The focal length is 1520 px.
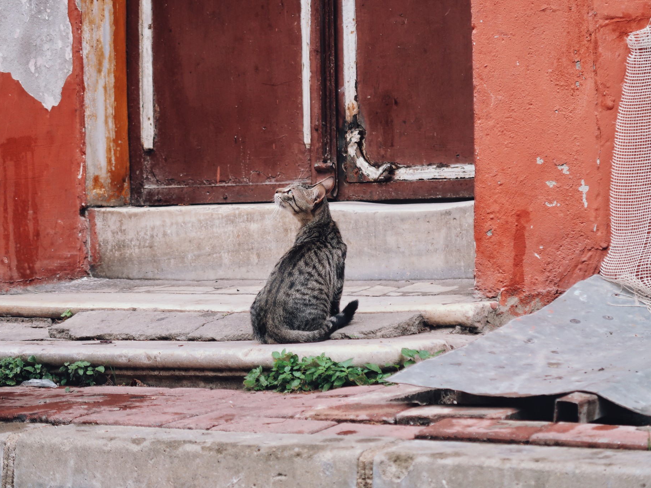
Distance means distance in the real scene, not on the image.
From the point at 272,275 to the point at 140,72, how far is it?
501 cm

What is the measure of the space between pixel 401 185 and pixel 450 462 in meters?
7.22

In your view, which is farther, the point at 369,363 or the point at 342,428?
the point at 369,363

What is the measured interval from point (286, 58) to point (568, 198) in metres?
4.60

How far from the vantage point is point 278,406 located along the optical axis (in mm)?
5841

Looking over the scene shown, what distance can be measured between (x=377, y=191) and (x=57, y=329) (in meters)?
3.18

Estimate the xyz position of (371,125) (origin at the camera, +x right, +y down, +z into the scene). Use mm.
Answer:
(338, -881, 11287)

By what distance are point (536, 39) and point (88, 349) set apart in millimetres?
2733

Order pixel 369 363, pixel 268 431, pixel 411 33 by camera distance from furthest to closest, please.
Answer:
1. pixel 411 33
2. pixel 369 363
3. pixel 268 431

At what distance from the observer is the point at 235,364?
6.99 metres

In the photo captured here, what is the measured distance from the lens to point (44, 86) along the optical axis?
11364 mm

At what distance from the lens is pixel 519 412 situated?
4899 mm

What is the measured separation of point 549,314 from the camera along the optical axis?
6.45m

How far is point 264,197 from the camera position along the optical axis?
38.8ft

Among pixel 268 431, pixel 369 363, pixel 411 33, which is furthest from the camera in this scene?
pixel 411 33

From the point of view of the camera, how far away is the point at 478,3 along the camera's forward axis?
781 centimetres

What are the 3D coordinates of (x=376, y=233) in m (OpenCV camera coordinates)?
(0.35, -0.07, 10.51)

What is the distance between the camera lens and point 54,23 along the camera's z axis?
1142 centimetres

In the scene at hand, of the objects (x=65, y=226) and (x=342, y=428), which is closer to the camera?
(x=342, y=428)

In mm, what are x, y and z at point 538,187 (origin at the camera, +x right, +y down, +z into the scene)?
(1056, -281, 7553)

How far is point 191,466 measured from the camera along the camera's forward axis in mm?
4604

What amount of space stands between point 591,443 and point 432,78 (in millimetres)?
7070

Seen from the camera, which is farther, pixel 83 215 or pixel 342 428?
pixel 83 215
